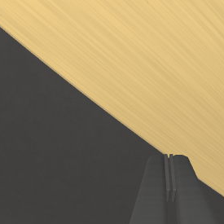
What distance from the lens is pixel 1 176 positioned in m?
1.477

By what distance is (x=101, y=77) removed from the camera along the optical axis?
0.374 ft

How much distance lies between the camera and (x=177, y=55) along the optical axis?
0.347ft

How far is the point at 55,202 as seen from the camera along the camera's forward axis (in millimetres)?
1556

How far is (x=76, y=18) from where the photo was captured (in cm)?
10.1

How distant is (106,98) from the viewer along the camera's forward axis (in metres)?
0.119
